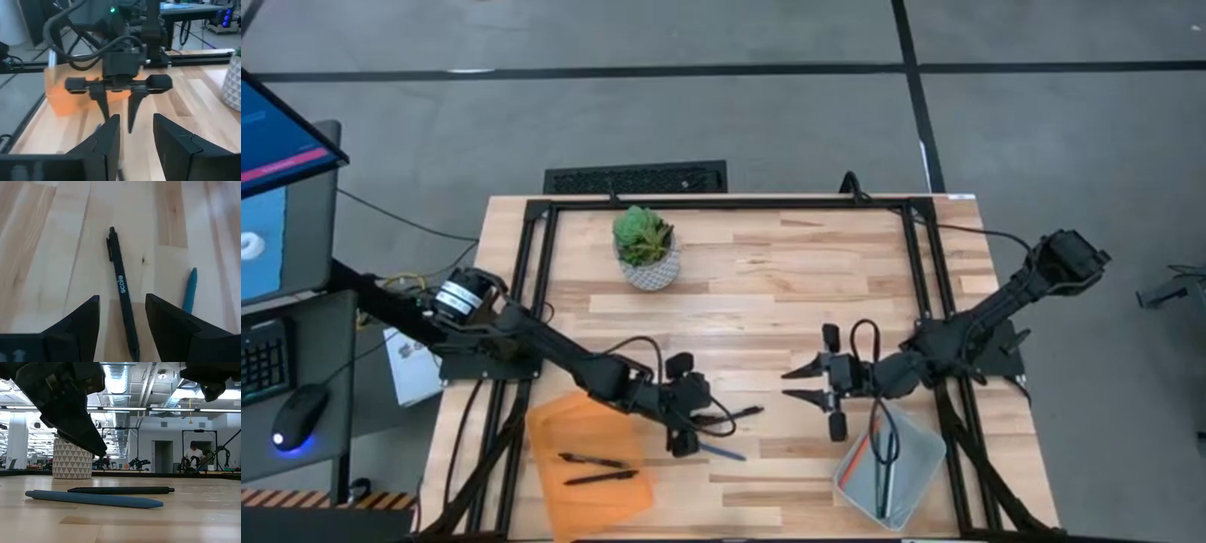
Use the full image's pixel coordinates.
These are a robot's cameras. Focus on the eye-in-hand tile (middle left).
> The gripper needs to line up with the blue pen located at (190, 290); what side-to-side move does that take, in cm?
7.9 centimetres to the right.
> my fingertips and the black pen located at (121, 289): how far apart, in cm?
It measures 5.4 centimetres.
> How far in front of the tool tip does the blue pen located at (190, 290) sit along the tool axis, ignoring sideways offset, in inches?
Something like 2.4 inches.
